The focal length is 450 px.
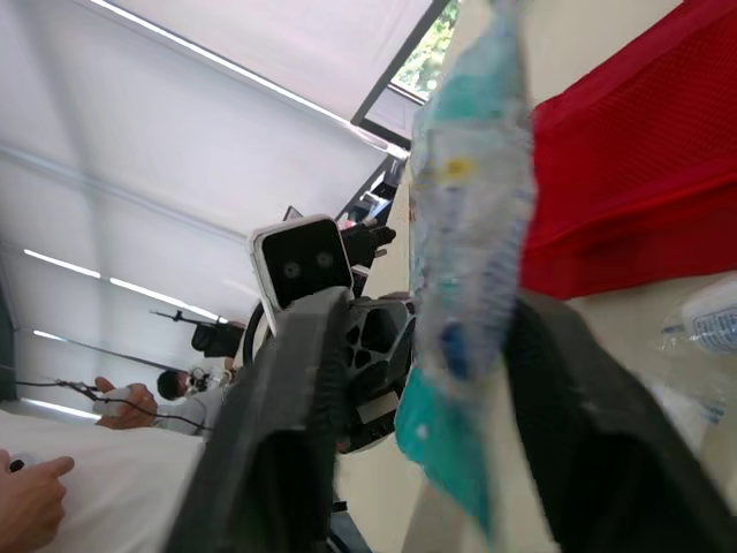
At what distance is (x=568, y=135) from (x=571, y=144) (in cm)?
1.2

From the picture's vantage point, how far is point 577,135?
1.034ft

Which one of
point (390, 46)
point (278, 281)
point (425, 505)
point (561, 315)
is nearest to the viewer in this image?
point (561, 315)

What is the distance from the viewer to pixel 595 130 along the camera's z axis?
29.8 cm

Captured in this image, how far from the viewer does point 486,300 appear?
0.255ft

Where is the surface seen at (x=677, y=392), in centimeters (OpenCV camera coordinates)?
(13.1, 4.8, 19.0)

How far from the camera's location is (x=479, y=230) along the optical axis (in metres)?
0.080

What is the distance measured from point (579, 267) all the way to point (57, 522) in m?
0.674

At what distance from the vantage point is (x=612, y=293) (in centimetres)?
24.5

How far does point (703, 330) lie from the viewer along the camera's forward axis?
188mm

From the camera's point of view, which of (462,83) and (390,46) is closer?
(462,83)

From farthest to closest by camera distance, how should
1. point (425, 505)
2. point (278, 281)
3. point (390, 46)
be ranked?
point (390, 46)
point (425, 505)
point (278, 281)

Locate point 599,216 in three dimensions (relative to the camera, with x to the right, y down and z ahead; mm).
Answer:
(135, -37, 263)

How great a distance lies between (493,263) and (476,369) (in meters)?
0.019

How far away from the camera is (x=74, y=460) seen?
643mm

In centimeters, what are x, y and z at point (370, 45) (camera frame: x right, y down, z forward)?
(-0.1, -60.5, 116.0)

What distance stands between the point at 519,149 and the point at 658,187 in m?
0.198

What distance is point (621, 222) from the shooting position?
0.254 meters

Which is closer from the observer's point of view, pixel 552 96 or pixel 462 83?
pixel 462 83

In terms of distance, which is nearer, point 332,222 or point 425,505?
point 332,222

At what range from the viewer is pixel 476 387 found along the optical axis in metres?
0.082

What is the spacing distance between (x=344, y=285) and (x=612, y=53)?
0.838ft

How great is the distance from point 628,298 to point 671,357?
0.042 meters
